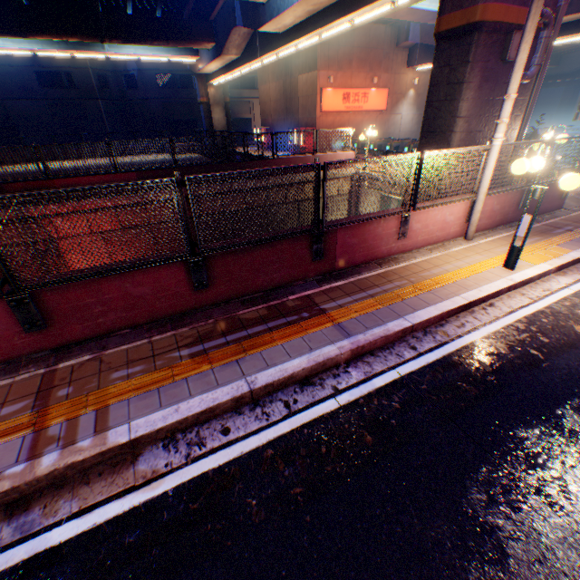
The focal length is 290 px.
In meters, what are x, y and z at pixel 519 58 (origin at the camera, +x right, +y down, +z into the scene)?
(4.49, -4.53, 5.67)

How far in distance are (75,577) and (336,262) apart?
5.52 m

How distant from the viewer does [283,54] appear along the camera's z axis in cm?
1725

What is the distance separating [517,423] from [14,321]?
6.52m

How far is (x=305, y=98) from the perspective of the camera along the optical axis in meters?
24.1

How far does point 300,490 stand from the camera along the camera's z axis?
2.81 m

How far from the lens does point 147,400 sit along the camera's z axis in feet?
11.6

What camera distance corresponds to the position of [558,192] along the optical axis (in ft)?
29.9

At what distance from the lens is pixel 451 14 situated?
7.41m

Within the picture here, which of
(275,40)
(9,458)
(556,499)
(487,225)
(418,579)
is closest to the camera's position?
(418,579)

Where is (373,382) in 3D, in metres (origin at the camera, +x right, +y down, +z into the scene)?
(1.14, 1.26, 3.93)

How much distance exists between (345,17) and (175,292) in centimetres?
1359

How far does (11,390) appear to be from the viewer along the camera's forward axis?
12.3ft

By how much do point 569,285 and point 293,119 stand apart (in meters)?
26.5

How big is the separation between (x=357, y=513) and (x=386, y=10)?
610 inches

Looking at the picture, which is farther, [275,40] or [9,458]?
[275,40]

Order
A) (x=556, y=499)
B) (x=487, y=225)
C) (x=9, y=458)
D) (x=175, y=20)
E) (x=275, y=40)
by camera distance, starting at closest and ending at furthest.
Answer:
(x=556, y=499)
(x=9, y=458)
(x=487, y=225)
(x=275, y=40)
(x=175, y=20)

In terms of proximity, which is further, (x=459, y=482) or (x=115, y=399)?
(x=115, y=399)

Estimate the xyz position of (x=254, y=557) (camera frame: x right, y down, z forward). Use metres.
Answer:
(-0.30, 2.21, 2.39)

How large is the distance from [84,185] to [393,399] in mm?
14363

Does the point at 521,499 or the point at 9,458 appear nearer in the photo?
the point at 521,499

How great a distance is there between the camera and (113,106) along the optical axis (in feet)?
123

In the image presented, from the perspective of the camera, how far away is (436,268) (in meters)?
6.32
